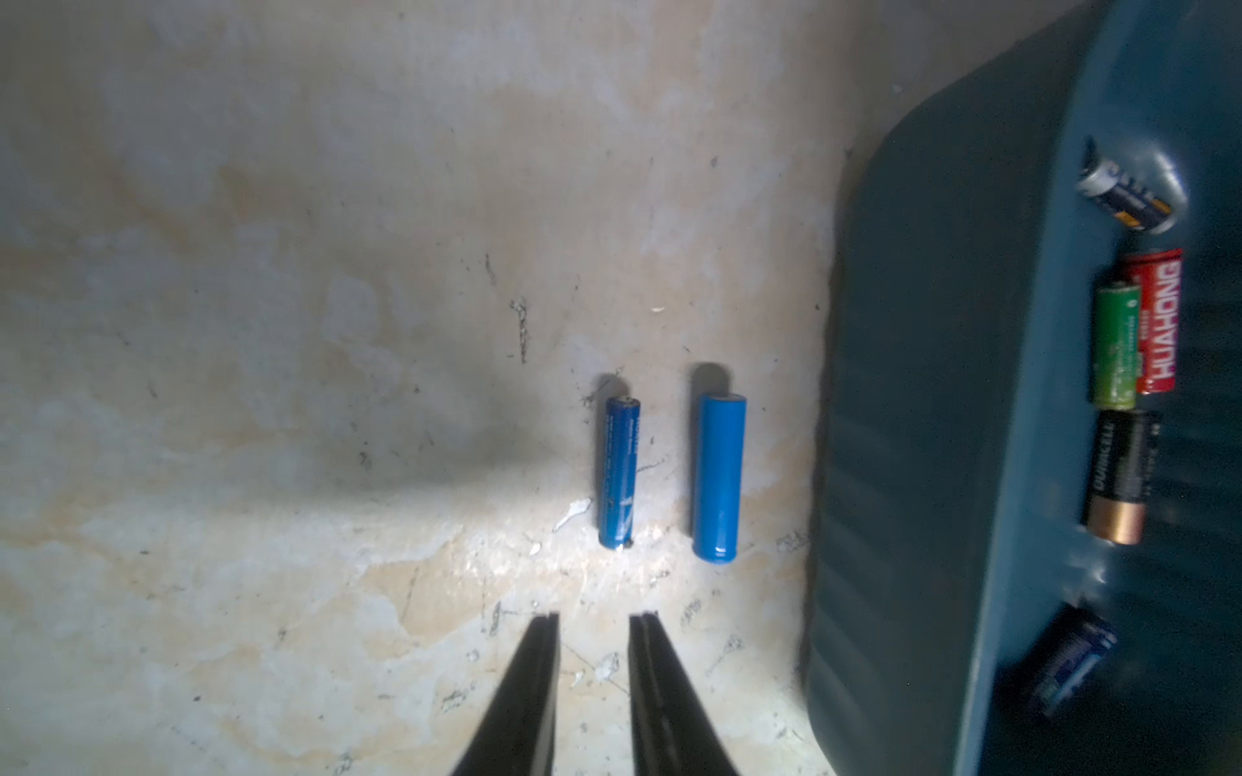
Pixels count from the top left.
Tip to tip, the light blue battery at column 719, row 476 measures about 4.9 cm.
A grasp on the light blue battery at column 719, row 476 requires a jaw opening of about 1.4 cm.
The distance between the camera and the slim blue battery at column 619, row 470 comes out to 12.6 cm.
As far as I can tell, the light blue battery at column 719, row 476 is 12.9 cm from the camera.
The light blue battery at column 719, row 476 lies at a distance from the slim blue battery at column 619, row 470 of about 3.0 cm.
